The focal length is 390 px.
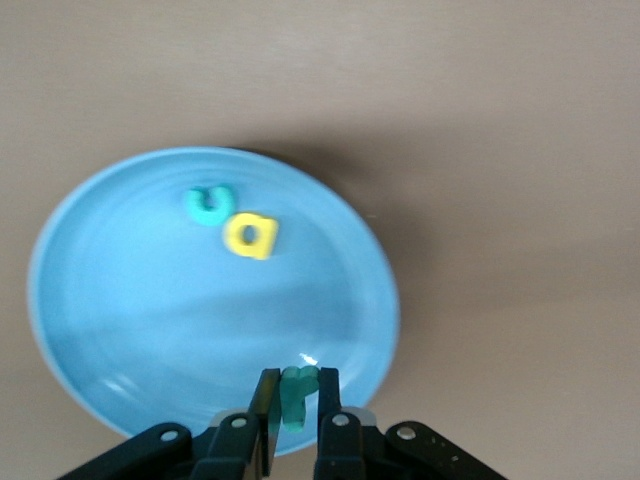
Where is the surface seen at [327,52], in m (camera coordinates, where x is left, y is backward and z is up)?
(-0.002, -0.191, 0.095)

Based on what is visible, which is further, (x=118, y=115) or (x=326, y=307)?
(x=326, y=307)

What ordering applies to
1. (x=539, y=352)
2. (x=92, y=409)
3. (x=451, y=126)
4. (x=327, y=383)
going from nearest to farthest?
1. (x=327, y=383)
2. (x=451, y=126)
3. (x=92, y=409)
4. (x=539, y=352)

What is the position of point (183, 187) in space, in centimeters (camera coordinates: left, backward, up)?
(7.4, -20.4, 3.0)

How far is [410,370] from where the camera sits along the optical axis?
25.7 cm

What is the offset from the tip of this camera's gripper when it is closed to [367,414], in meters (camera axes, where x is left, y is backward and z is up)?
(-0.030, -0.005, -0.012)

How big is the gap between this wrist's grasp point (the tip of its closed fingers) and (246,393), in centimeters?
10.2

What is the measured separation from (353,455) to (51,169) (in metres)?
0.209

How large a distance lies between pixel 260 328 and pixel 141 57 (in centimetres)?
16.0

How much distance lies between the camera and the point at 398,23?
18.8 centimetres

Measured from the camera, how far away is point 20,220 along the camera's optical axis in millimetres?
214

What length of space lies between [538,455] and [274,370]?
0.814 feet

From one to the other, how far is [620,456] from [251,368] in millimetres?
286

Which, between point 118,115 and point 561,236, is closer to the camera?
point 118,115

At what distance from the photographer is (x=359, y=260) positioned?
0.212 metres

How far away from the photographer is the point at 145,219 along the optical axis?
0.691 feet

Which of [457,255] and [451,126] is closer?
[451,126]

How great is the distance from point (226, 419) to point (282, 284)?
113 mm

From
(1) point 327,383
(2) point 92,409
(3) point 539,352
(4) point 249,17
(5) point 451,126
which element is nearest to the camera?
(1) point 327,383

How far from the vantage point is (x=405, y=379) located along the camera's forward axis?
260 millimetres

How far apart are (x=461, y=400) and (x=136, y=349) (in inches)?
8.58

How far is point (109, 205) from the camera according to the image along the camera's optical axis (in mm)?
201

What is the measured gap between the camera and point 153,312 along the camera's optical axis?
23.1 cm

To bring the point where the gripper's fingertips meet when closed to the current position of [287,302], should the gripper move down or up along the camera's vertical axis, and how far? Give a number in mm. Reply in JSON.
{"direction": "up", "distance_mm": 28}

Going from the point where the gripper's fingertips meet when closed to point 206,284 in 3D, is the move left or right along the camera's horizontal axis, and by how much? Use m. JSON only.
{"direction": "left", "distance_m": 0.058}

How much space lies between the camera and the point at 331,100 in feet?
0.652

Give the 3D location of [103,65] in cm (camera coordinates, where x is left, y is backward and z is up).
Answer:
(10.8, -18.9, 8.8)
